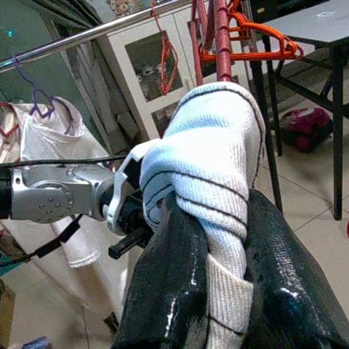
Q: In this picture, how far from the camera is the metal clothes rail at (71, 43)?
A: 66.4 centimeters
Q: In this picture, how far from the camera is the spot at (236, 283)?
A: 6.2 centimeters
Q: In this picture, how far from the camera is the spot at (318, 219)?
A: 115.7 centimeters
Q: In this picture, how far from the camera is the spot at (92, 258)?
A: 72.2 centimeters
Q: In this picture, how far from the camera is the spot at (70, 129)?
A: 76.4 centimeters
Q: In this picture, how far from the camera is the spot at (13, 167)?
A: 34.4 centimeters
